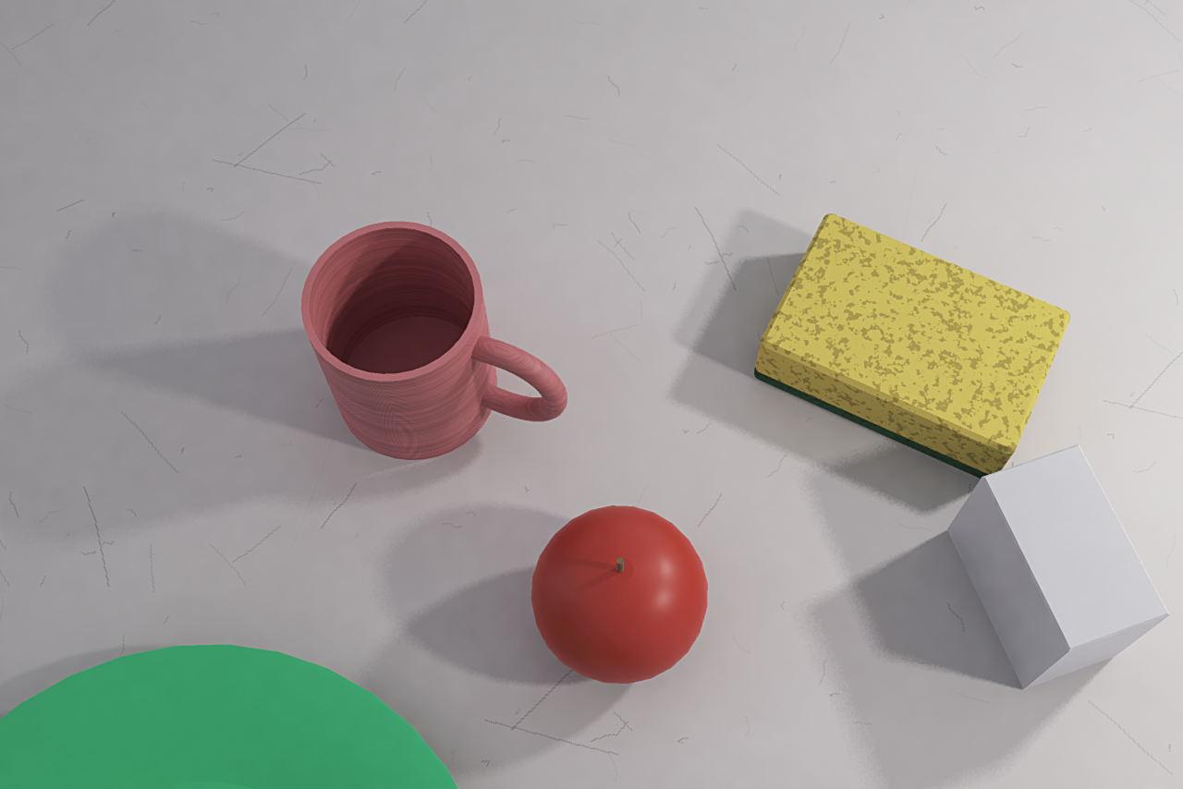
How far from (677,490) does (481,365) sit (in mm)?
98

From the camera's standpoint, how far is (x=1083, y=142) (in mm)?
657

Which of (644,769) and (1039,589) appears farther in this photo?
(644,769)

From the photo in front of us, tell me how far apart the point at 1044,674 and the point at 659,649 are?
0.485 feet

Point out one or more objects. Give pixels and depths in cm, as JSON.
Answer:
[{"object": "mug", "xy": [408, 324], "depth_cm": 61.7}, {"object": "box", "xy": [1054, 566], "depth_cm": 50.9}]

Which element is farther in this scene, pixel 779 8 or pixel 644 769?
pixel 779 8

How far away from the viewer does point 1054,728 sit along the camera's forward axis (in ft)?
1.790

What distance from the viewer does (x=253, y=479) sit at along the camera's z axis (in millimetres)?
592

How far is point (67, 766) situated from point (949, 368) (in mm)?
376

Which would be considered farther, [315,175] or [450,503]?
[315,175]

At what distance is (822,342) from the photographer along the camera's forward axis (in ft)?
1.895

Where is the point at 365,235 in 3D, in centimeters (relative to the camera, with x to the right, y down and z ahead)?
(-8.8, -6.2, 55.1)

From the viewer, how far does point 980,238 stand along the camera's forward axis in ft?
2.087

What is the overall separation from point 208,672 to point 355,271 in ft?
0.546

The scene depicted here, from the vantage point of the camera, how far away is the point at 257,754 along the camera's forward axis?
0.537m

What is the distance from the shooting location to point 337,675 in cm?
54.0

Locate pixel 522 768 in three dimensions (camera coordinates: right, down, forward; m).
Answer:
(-0.026, 0.143, 0.541)

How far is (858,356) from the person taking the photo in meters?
0.575
